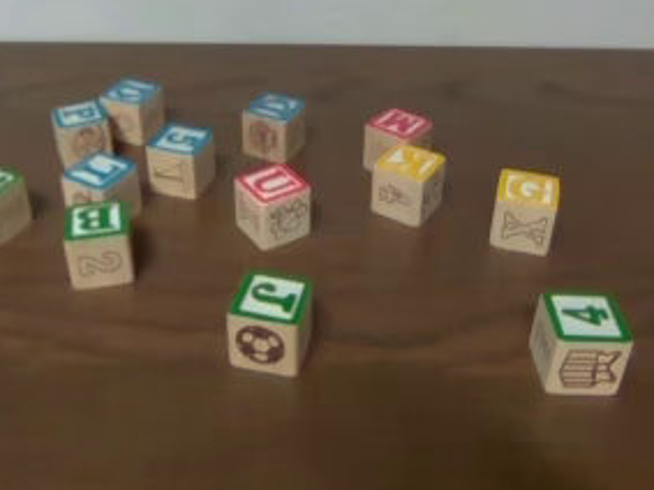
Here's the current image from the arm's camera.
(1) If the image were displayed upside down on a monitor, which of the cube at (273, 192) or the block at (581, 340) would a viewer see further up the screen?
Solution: the block
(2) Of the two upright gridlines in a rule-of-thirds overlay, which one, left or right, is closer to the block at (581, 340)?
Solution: right
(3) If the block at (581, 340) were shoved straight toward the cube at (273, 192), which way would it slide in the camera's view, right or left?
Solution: left
